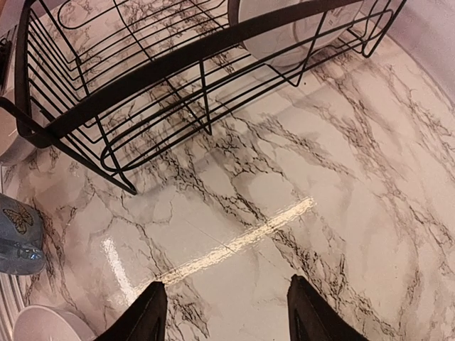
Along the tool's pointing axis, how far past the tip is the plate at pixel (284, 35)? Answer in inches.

7.7

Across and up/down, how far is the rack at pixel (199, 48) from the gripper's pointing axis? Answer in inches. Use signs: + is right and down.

(-0.6, -3.6)

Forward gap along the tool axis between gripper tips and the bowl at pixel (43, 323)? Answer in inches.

0.9

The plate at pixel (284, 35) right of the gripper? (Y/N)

Y

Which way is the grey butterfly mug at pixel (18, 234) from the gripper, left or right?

left

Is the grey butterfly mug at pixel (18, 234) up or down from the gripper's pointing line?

down

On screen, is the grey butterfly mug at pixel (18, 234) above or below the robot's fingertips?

above

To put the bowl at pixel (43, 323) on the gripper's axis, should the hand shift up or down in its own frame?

down

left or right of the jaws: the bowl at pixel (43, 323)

left

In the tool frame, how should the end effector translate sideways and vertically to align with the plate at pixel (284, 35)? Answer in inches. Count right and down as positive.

(2.4, -4.4)

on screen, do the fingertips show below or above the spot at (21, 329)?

above

